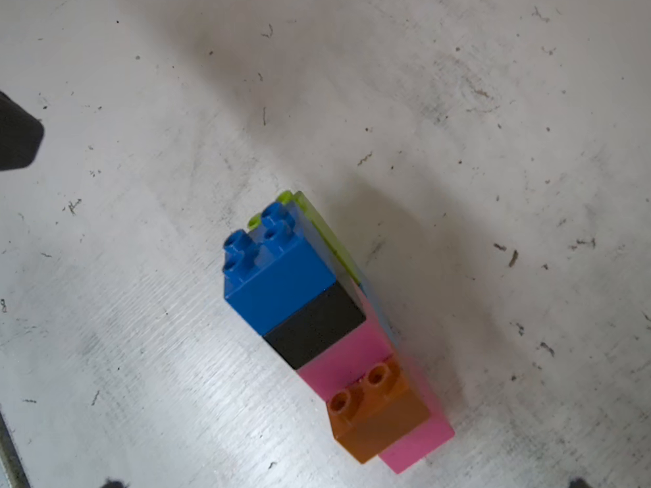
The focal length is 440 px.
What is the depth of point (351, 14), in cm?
27.9
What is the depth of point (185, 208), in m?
0.28
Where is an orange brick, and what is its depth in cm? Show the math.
Location: (377, 408)
Edge pixels: (335, 439), (410, 385)
Span in pixels = √((410 − 335)² + (439 − 385)²) = 92 px
Actual span ≈ 3.2 cm
Distance = focal length × actual span ÷ span in pixels = 440 × 3.2 ÷ 92 = 15.3 cm
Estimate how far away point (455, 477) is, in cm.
20.6
